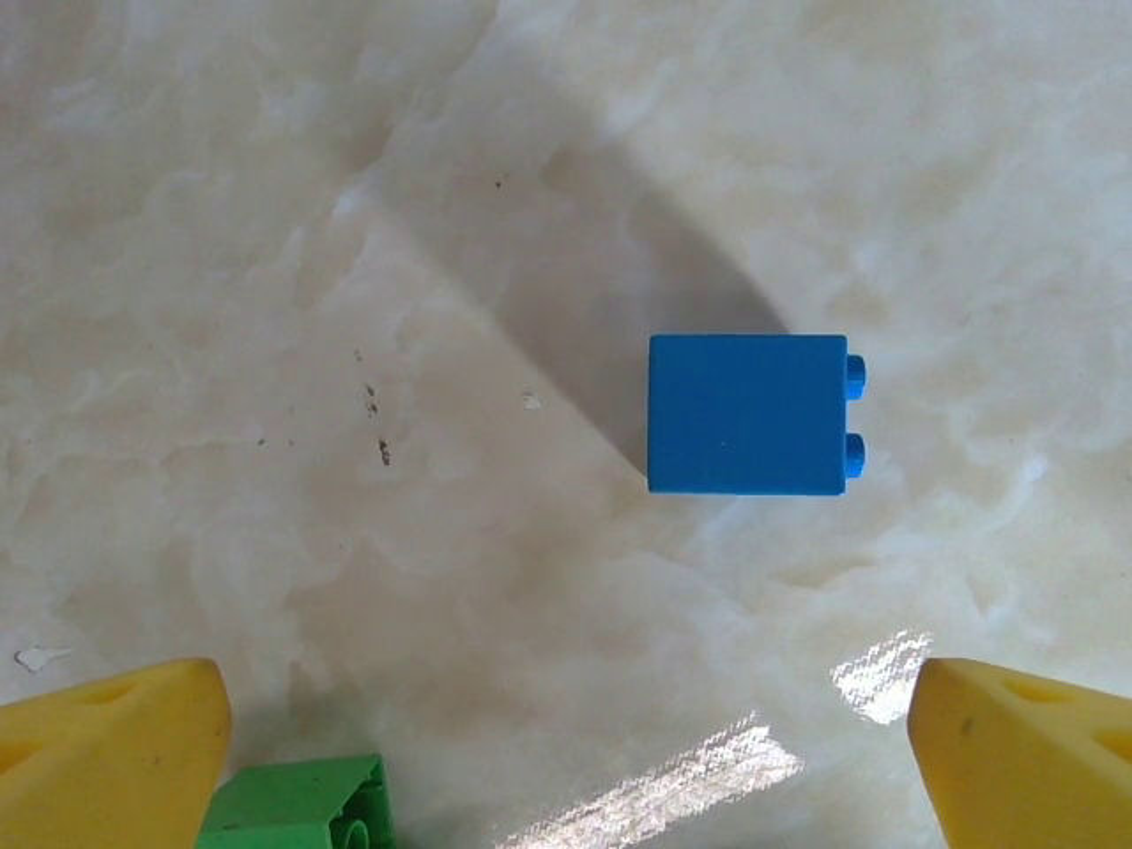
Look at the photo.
**Question:** Does the width of the blue lego located at (743, 416) exceed 5.7 centimeters? Reply YES or NO.
**Answer:** NO

**Question:** The green lego located at (301, 805) is how far from the blue lego located at (743, 416) (centimetres)? Just the number.
**Answer:** 13.1

